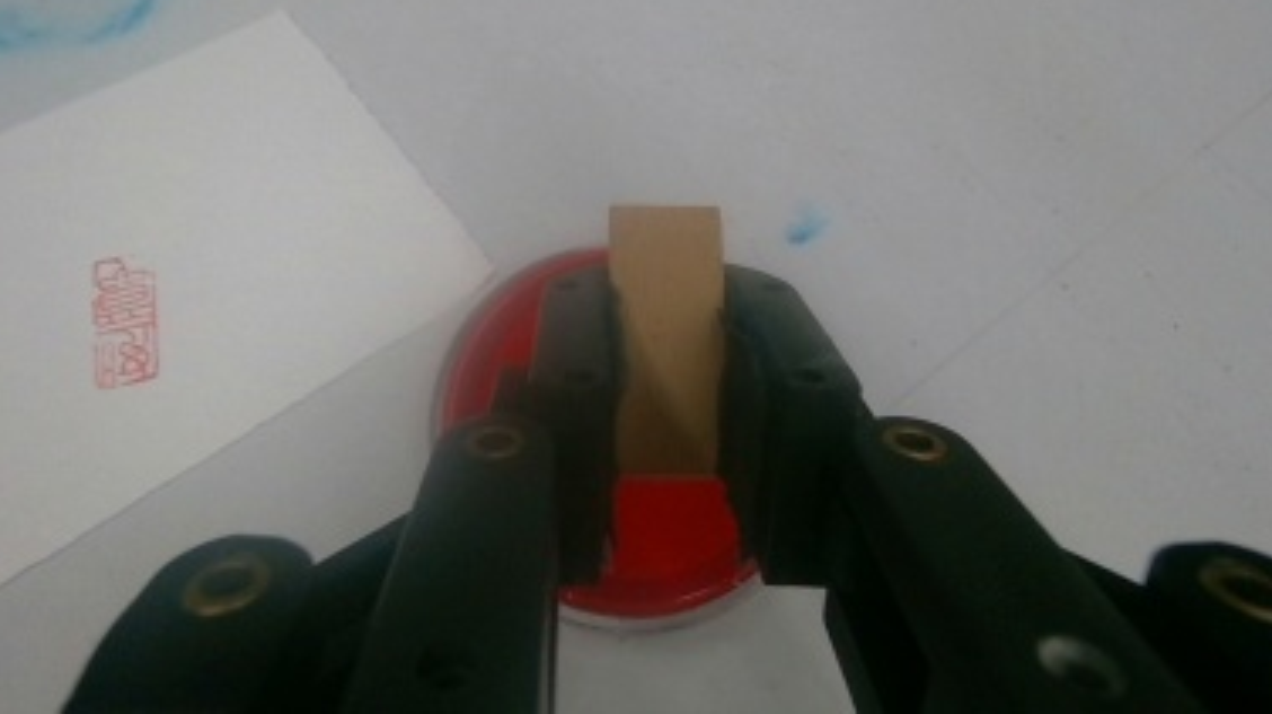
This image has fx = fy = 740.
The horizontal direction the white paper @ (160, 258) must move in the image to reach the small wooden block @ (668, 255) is right.
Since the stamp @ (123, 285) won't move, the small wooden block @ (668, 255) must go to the left in the image to meet it.
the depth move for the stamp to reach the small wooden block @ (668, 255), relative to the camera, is closer
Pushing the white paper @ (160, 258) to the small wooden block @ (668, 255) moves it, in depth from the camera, closer
